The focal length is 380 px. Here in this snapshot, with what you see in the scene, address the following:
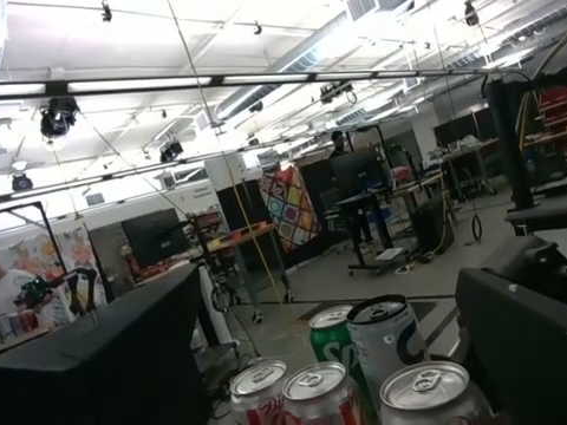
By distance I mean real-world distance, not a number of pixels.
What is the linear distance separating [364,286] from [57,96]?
126.82 inches

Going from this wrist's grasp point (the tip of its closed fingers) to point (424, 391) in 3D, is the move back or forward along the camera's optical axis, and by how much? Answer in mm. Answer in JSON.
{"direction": "forward", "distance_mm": 113}

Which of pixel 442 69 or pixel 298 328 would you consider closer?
pixel 298 328

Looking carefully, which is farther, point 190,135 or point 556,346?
point 190,135

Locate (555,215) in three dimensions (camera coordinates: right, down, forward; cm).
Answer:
(74.5, 0.8, 101.5)

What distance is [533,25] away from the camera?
180.38 inches

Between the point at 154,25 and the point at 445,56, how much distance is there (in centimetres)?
368.7

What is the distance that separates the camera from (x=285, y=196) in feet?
18.130

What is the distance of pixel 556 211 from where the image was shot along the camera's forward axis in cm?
101.3

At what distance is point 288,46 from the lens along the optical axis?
455.4 cm

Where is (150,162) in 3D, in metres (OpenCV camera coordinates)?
(-1.703, -0.643, 4.962)

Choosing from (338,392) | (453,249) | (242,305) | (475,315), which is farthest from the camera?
(242,305)

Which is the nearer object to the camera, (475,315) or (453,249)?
(475,315)

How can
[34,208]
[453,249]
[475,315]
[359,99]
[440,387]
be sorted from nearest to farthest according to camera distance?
[475,315], [440,387], [34,208], [453,249], [359,99]

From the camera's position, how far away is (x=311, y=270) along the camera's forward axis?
548.5cm

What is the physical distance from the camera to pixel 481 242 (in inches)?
162.90

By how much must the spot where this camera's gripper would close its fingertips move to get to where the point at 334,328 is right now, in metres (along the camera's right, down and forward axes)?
(0.043, 0.107, 0.307)

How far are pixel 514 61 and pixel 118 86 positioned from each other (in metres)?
4.720

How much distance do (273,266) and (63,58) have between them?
3187 mm

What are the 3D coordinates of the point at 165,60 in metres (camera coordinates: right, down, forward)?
(-1.195, -1.544, 3.929)

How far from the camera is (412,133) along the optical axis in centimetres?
527.9

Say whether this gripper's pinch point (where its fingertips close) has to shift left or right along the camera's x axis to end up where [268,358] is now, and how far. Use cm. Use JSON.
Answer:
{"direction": "left", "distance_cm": 13.5}

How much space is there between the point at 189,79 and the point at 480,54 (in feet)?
12.684

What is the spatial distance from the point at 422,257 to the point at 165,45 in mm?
3508

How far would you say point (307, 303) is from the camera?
4167mm

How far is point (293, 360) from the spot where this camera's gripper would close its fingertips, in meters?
3.073

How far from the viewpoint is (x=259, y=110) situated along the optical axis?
525.0 cm
